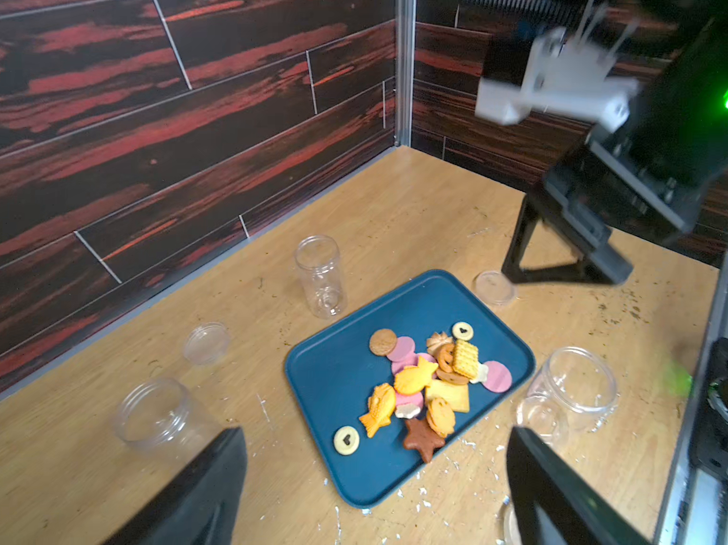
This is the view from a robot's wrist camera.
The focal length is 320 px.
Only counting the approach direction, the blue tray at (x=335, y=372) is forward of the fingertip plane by 11 in.
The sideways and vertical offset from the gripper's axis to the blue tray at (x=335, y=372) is 2 in left and 10 in down.
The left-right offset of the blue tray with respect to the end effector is 2 in left.
